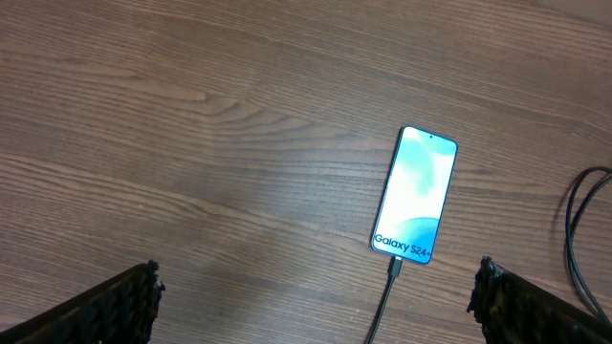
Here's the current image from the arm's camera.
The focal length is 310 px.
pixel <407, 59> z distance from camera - 0.405 metres
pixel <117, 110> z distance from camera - 0.356 metres
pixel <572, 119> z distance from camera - 0.422 metres
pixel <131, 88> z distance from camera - 0.361 metres
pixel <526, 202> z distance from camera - 0.399 metres
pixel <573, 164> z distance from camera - 0.414 metres
